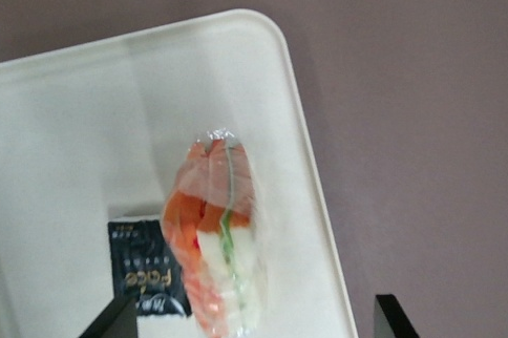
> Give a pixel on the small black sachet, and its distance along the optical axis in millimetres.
(143, 273), 279 millimeters
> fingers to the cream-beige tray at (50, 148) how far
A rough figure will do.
226 millimeters.
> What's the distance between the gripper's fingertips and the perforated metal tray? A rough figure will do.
Not visible.
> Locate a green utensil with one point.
No green utensil in view.
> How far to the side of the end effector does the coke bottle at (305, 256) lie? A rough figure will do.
Not in the image.
